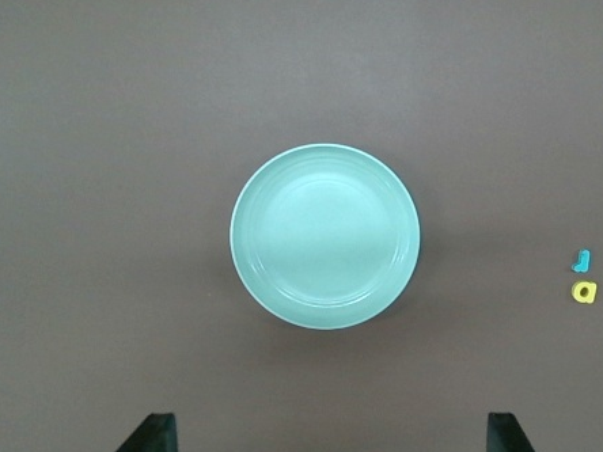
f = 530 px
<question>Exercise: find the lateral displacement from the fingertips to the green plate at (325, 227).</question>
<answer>left: 3.5 cm</answer>
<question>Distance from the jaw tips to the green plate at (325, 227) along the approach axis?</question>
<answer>40.8 cm</answer>
